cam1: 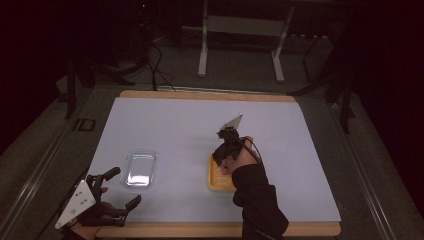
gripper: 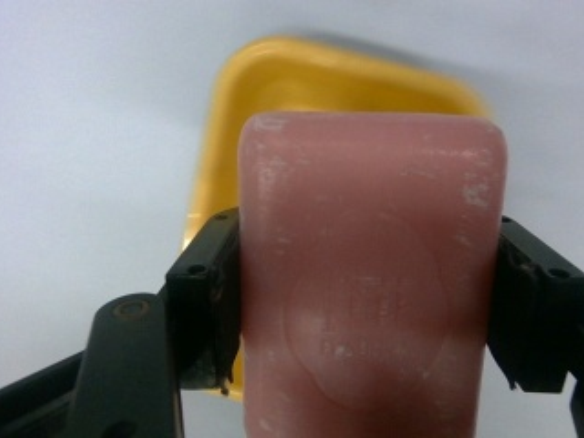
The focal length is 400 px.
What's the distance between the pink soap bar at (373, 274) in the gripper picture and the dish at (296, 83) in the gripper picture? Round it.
9 centimetres
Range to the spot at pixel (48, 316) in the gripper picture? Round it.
20 centimetres
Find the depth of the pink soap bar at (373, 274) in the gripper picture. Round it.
7 centimetres
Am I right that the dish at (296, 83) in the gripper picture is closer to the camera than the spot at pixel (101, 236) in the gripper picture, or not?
yes
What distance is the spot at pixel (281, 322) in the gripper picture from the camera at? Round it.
8 centimetres
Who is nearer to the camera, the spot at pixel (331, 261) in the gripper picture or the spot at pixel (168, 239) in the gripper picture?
the spot at pixel (331, 261) in the gripper picture
